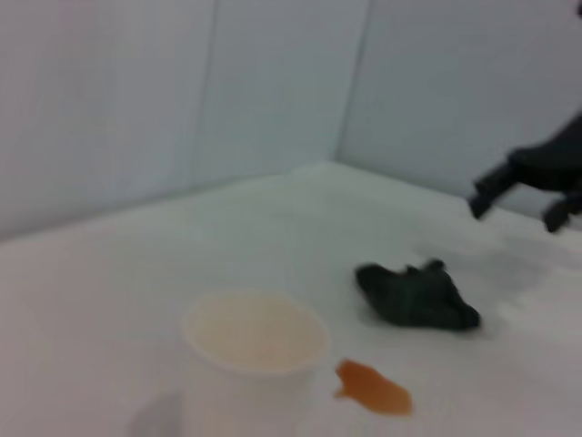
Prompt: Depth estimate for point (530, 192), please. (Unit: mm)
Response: Somewhere near 874 millimetres.

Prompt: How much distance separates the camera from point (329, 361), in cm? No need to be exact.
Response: It's roughly 40 centimetres from the lens.

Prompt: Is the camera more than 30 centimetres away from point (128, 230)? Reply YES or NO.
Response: YES

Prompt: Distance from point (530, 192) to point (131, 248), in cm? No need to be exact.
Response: Around 64 centimetres.

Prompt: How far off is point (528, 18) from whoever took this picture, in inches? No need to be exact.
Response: About 33 inches from the camera.

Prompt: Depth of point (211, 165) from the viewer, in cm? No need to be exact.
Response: Depth: 71 centimetres.

